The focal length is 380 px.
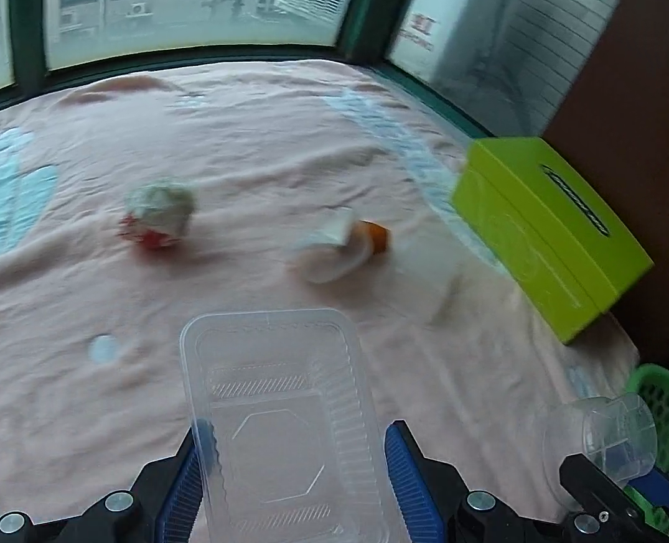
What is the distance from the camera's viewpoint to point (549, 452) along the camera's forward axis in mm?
239

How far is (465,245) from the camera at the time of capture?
1.240 ft

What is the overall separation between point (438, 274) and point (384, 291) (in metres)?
0.06

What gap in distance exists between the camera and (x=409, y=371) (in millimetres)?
255

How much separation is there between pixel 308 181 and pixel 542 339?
269mm

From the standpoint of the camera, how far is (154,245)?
255 mm

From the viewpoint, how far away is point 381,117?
0.54 m

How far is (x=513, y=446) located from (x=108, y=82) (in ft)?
2.00

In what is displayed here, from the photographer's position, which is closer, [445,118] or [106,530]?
[106,530]

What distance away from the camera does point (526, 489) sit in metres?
0.21

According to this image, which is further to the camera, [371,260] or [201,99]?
[201,99]

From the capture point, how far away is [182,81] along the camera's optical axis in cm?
47.1

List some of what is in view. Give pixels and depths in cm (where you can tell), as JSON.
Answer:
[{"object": "wrapper", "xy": [329, 245], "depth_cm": 24.9}, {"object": "clear plastic tray", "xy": [285, 443]}, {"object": "crumpled paper ball", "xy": [160, 214], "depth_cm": 22.7}]

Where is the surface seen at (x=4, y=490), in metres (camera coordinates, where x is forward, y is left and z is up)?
(0.123, 0.179, -0.112)

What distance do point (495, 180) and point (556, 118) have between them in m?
0.17

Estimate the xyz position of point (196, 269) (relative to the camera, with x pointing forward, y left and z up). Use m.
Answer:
(0.262, 0.098, 0.003)

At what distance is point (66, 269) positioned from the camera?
0.23 metres

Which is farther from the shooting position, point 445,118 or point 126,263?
point 445,118
